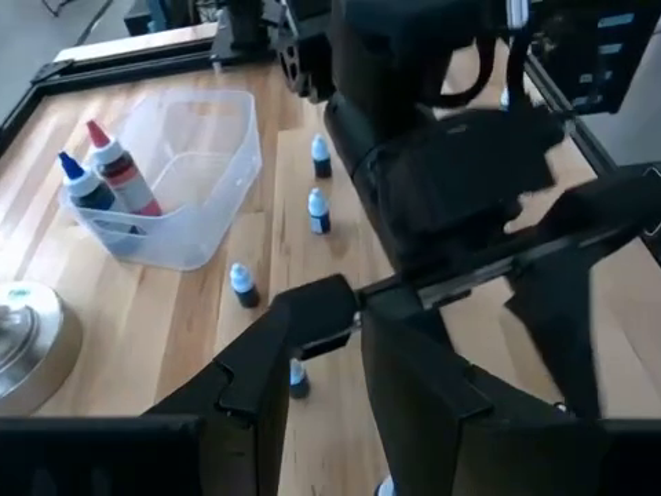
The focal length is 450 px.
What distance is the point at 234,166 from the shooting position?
475 mm

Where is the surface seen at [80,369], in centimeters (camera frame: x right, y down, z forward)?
(-21.7, 10.6, 36.6)

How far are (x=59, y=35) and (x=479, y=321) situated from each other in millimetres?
4121

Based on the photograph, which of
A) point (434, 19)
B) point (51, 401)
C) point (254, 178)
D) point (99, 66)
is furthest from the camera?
point (99, 66)

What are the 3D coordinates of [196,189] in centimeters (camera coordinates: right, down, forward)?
(-15.8, -6.9, 51.3)

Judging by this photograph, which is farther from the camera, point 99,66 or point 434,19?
point 99,66

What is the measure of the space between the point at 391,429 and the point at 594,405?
15.9cm

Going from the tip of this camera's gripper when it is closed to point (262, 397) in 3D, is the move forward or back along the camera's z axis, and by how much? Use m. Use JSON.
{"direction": "back", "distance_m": 0.047}

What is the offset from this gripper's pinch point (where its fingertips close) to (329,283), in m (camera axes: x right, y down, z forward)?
(-0.001, -0.003, 0.103)

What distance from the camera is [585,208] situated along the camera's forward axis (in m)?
0.220

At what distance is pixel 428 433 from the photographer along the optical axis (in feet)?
0.232

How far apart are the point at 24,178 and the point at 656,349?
0.708 meters

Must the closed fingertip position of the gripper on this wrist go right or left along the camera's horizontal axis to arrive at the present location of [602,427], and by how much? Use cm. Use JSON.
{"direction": "right", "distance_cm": 2.2}

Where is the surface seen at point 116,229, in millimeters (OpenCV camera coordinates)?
(-204, -18, 407)

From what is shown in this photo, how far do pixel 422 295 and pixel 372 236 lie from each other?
8.90 inches

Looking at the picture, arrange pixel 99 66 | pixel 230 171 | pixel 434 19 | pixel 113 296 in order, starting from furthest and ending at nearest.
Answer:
pixel 99 66 → pixel 230 171 → pixel 113 296 → pixel 434 19

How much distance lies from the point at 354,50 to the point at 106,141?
31.3 cm

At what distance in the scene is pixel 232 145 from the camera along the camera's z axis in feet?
1.849

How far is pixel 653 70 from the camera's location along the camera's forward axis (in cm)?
215.6

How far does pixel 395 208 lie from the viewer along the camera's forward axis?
0.203m

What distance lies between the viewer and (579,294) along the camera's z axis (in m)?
0.209

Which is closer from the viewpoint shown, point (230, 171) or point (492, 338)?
point (492, 338)

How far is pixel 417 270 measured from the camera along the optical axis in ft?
0.695

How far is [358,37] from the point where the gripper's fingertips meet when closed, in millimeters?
132

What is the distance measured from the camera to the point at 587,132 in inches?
19.94

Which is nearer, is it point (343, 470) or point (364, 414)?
point (343, 470)

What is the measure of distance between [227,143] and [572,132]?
40.0 centimetres
